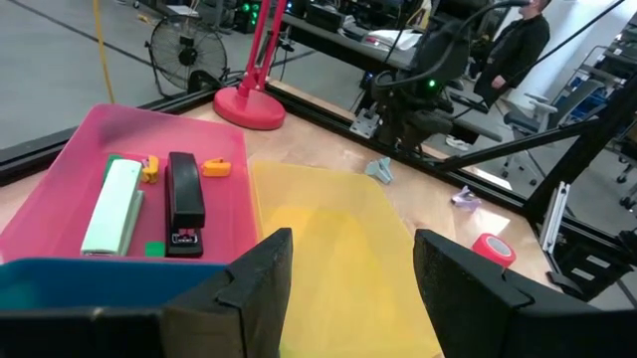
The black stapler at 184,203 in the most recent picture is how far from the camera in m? 0.324
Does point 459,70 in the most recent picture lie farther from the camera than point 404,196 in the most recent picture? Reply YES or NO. NO
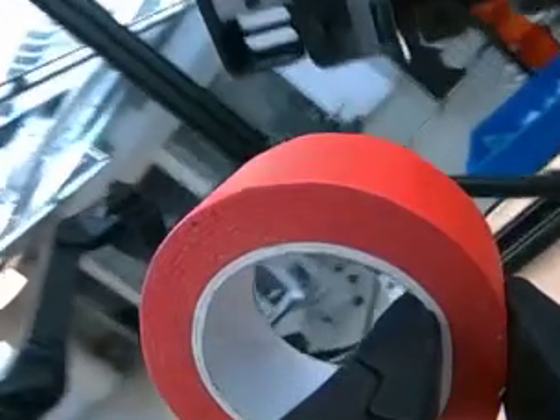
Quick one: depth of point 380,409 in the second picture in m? 0.061
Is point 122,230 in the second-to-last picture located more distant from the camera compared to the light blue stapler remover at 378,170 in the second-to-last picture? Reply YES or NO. NO
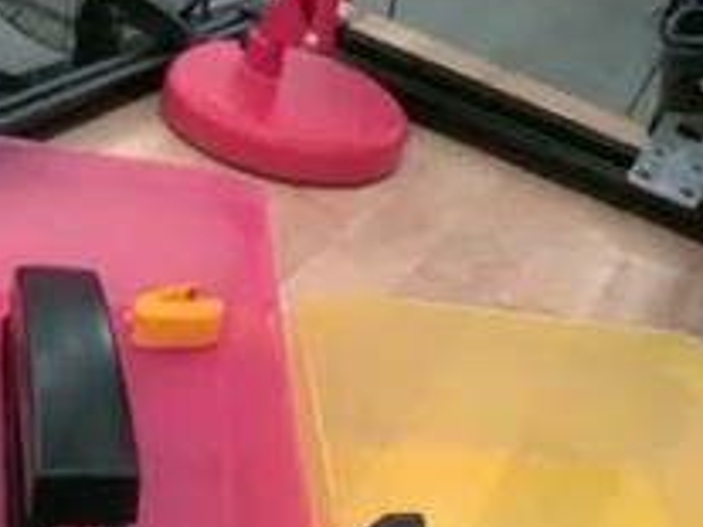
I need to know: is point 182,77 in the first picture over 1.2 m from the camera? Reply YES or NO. YES
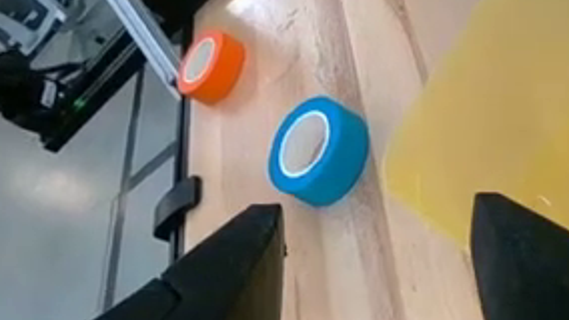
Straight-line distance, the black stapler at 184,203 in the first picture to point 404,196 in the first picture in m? 0.407
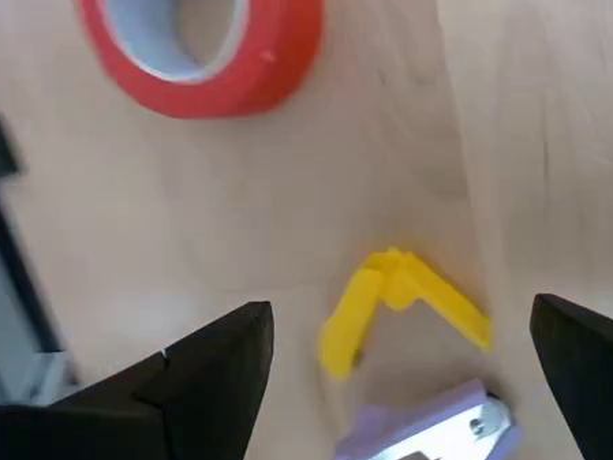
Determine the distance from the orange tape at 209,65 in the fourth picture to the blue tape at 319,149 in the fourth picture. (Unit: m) 0.191
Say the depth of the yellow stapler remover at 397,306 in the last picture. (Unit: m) 0.121
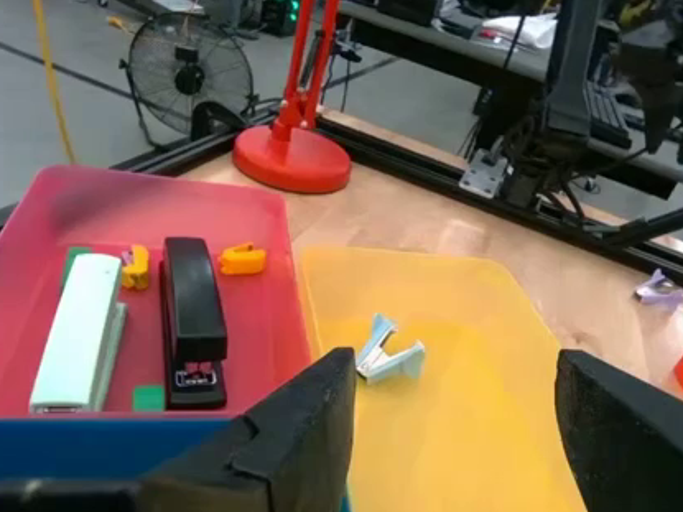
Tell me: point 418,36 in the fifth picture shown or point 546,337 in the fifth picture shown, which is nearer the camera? point 546,337 in the fifth picture shown
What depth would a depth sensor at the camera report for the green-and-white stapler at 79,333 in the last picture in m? 0.327
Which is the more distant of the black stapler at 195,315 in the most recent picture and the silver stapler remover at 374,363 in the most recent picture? silver stapler remover
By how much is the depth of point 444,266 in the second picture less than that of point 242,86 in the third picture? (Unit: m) 0.590
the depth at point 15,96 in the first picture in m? 1.872
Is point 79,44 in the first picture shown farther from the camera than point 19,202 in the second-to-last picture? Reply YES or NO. YES
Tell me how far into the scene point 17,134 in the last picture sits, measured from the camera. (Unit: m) 2.472
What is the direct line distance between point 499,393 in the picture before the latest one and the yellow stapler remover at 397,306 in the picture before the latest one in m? 0.045
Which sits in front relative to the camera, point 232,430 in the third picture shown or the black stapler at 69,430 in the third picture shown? black stapler at 69,430 in the third picture shown
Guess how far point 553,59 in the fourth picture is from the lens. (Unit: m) 0.276
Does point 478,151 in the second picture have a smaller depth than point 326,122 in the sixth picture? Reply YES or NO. NO
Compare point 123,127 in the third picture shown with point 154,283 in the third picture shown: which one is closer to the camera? point 154,283 in the third picture shown
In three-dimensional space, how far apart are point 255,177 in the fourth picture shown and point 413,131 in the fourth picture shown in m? 0.211
